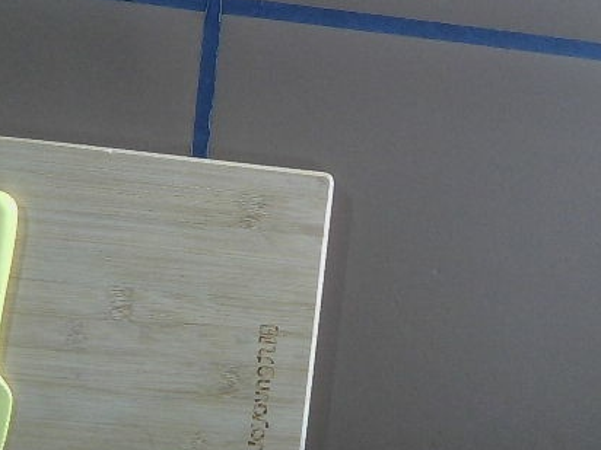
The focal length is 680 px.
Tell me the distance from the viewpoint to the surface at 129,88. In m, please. 0.377
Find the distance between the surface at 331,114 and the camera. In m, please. 0.382
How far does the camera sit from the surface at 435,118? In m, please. 0.383
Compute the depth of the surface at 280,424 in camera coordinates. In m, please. 0.383
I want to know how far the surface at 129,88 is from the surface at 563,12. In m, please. 0.249
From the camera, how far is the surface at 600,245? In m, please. 0.390
